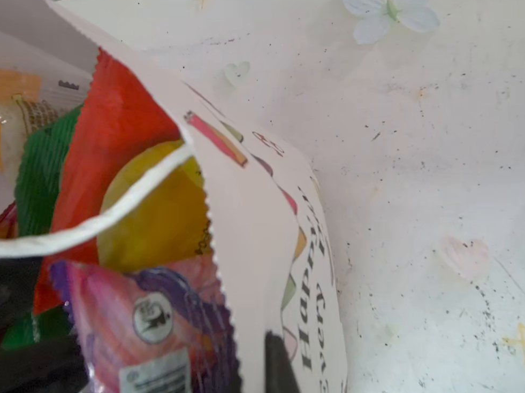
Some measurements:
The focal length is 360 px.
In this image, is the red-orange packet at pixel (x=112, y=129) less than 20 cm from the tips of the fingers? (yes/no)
yes
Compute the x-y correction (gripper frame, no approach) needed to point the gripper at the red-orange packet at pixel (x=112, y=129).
4.9 cm left, 3.9 cm up
